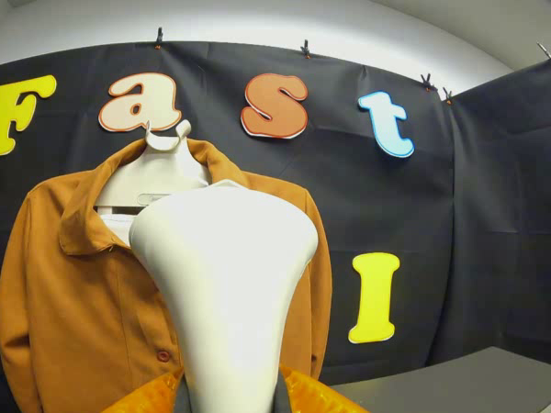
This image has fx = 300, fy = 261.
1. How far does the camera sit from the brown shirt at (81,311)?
Close to 0.270 m.
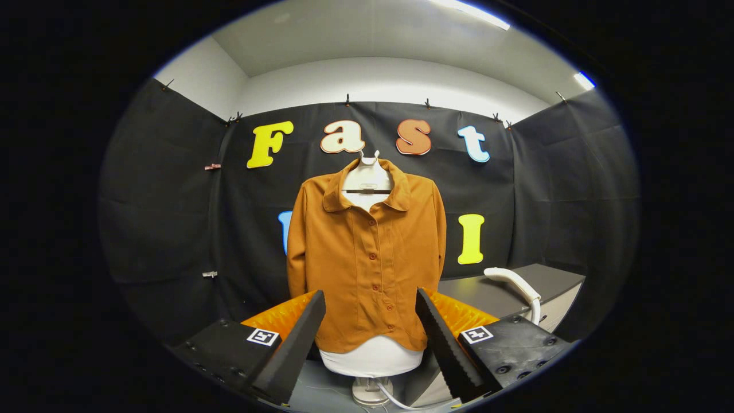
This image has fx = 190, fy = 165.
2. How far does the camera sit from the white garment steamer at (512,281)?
Close to 0.408 m.
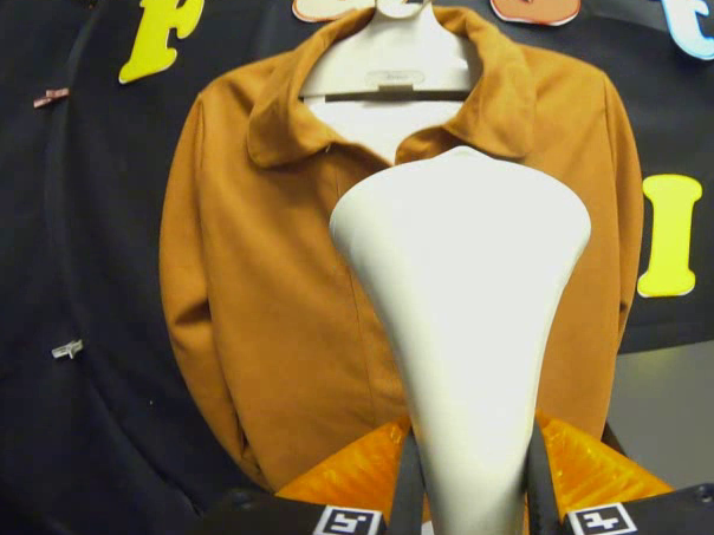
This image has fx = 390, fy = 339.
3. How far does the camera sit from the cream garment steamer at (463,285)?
Close to 0.112 m.
